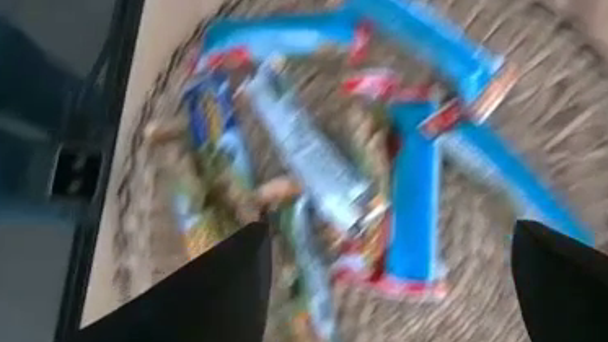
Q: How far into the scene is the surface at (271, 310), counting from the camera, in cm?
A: 36.8 cm
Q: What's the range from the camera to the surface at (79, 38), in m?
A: 1.493 m
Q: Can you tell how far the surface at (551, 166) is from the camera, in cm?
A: 31.4 cm
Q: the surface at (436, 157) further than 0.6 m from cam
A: no
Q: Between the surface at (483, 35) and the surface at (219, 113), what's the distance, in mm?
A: 186 mm
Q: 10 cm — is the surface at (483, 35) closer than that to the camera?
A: no
